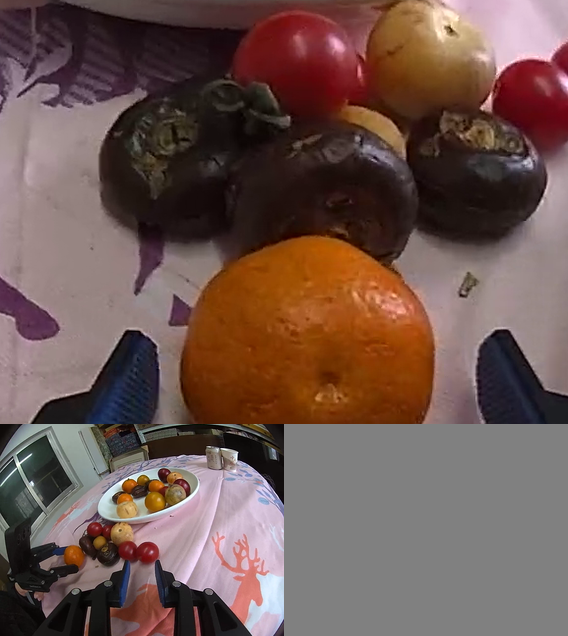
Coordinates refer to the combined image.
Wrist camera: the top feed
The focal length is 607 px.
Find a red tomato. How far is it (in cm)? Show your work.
Position in the image: (299, 62)
Edges: (253, 27), (360, 99)
Size in the image = sqrt((360 - 253)**2 + (99 - 27)**2) = 129 px
Physical size ~ 3.1 cm
Distance = focal length * physical size / size in the image = 607 * 3.1 / 129 = 14.6 cm
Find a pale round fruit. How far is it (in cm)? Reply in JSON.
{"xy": [430, 57], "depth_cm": 17.0}
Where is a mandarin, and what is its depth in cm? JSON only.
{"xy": [309, 358], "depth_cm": 9.4}
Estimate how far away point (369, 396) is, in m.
0.094
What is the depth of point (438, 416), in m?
0.127
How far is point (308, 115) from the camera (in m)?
0.139
